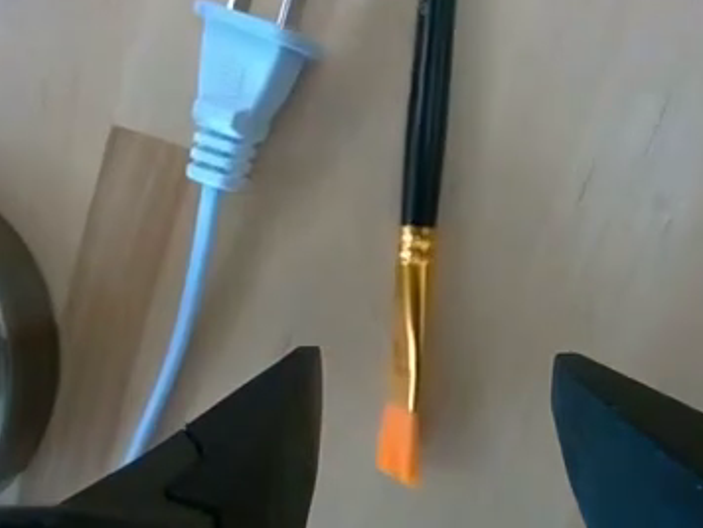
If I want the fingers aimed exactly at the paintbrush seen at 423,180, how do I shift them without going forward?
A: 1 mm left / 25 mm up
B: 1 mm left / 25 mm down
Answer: A: 1 mm left / 25 mm up
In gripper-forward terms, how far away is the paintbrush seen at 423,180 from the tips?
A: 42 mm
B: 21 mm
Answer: A: 42 mm
